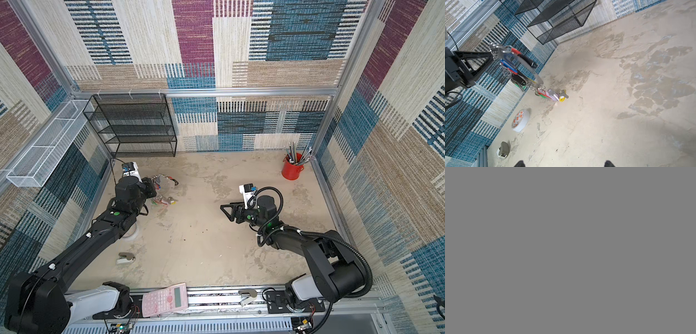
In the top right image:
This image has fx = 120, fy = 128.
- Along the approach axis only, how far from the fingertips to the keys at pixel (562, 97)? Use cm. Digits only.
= 29.2
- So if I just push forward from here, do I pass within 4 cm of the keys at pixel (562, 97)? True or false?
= False
